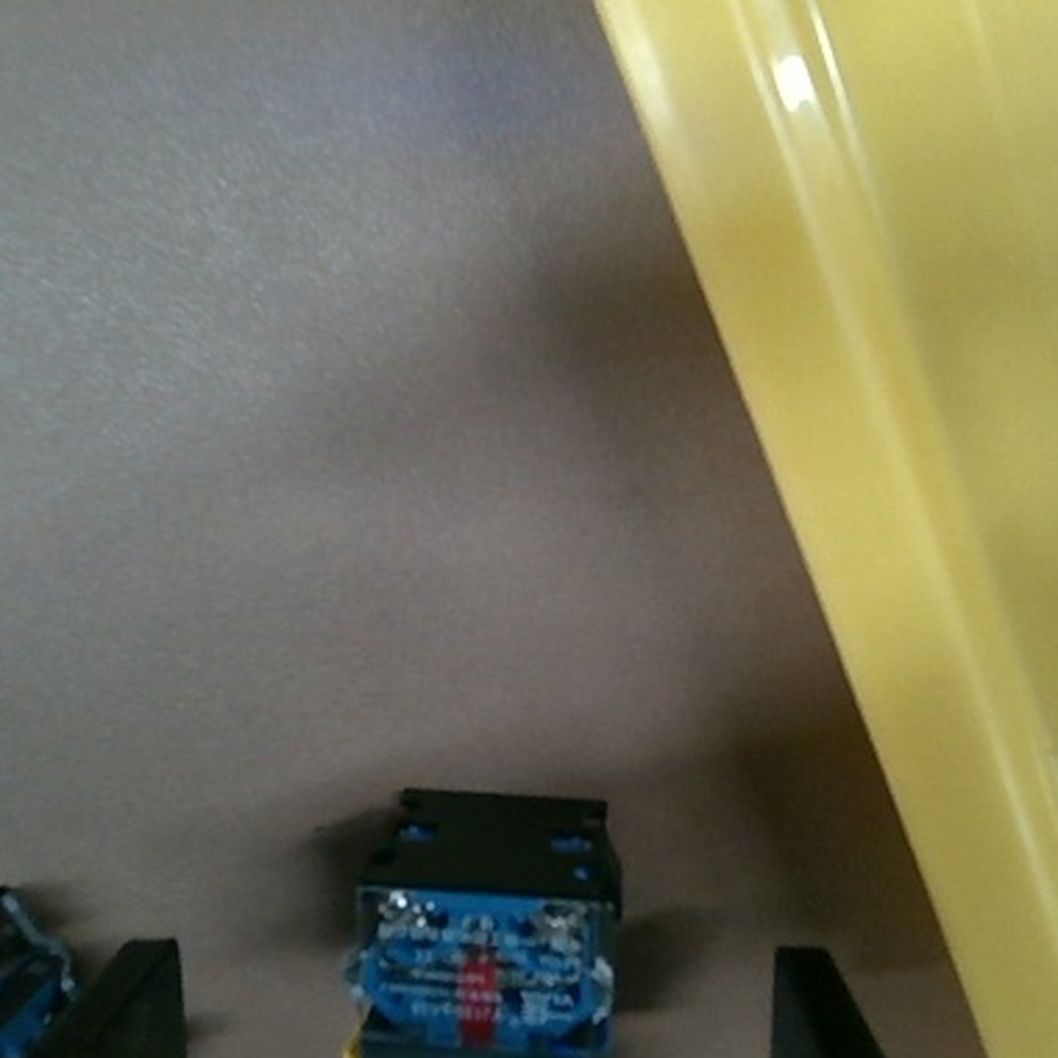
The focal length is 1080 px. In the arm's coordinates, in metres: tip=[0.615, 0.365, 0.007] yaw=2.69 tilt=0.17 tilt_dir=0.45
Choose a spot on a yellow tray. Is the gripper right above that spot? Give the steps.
Yellow tray: at (1056, 196)
Where the gripper would land: (487, 975)
Error right in the image ≈ 0.076 m
Error up in the image ≈ 0.111 m
Image right, in the arm's axes = (cos(yaw), sin(yaw)) = (cos(2.69), sin(2.69)) = (-0.900, 0.436)
Image up, in the arm's axes = (-sin(yaw), cos(yaw)) = (-0.436, -0.900)
Move = error right * image right + error up * image up = 0.076 * (-0.900, 0.436) + 0.111 * (-0.436, -0.900) = (-0.117, -0.067) m
Goal = tip + move = (0.615, 0.365) + (-0.117, -0.067) = (0.498, 0.298) m
Distance to move = sqrt((-0.117)^2 + (-0.067)^2) = 0.135 m
Lined up (within 0.02 m)? 0.135 >= 0.02, so no
